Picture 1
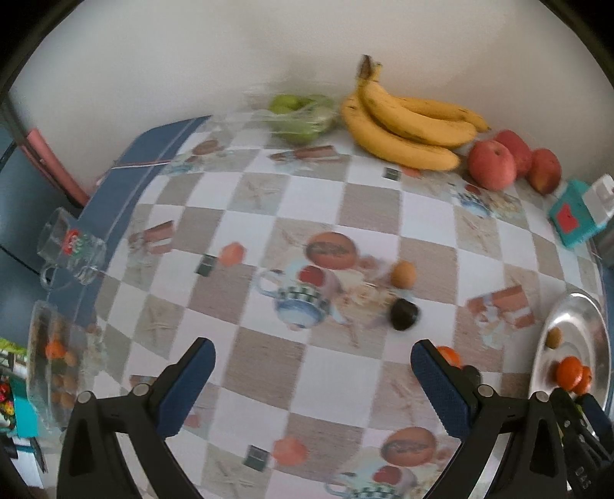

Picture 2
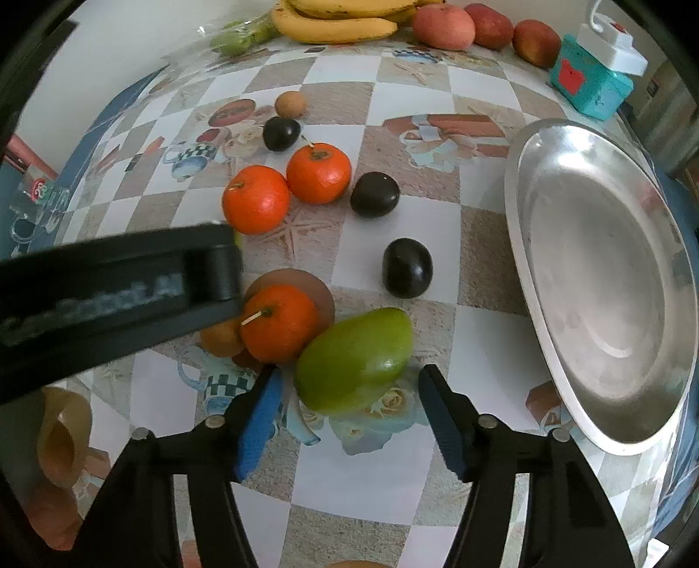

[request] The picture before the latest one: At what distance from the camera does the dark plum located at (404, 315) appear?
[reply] It's about 18.3 centimeters away.
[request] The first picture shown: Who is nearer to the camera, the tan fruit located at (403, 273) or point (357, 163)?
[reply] The tan fruit located at (403, 273), it seems.
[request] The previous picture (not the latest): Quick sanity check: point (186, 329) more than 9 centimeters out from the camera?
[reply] Yes
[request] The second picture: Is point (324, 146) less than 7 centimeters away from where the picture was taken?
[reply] No
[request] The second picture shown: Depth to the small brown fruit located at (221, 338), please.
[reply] The camera is 12.0 centimeters from the small brown fruit located at (221, 338).
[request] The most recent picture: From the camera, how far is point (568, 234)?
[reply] About 13.2 centimeters from the camera.
